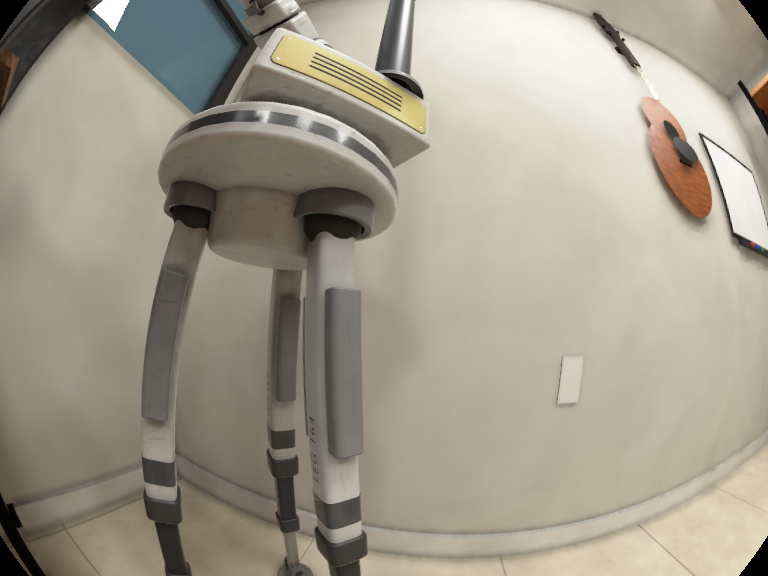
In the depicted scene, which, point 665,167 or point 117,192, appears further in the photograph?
point 665,167

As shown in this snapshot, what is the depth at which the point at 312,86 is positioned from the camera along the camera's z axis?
0.207 m

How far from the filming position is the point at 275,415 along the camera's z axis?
41.1 cm

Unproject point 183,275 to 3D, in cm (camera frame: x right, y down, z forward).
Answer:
(-21.6, -1.4, 24.3)

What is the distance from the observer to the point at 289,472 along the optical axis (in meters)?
0.416

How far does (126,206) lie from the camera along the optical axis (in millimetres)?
575

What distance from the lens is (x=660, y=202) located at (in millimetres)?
612

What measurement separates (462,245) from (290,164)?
56.1 centimetres

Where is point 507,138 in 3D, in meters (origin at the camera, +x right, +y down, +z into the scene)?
(0.395, -0.478, 0.730)

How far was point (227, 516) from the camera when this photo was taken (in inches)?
23.59

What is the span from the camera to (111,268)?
54.8cm

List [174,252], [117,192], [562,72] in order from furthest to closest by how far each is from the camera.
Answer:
1. [562,72]
2. [117,192]
3. [174,252]

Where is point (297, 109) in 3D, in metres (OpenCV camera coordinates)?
(-0.077, -0.159, 0.201)

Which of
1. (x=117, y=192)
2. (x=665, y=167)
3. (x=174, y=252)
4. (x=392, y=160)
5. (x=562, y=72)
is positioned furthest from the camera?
(x=562, y=72)

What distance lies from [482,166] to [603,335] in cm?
61.1

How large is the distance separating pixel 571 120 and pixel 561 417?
3.253 feet

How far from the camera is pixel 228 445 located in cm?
71.8

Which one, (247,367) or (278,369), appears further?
(247,367)

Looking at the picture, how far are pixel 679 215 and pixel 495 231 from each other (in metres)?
0.849

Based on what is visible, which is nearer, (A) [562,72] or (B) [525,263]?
(B) [525,263]

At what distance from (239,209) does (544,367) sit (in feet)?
2.443

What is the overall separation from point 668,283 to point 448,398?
33.71 inches

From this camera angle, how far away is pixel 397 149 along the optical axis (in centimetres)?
30.6
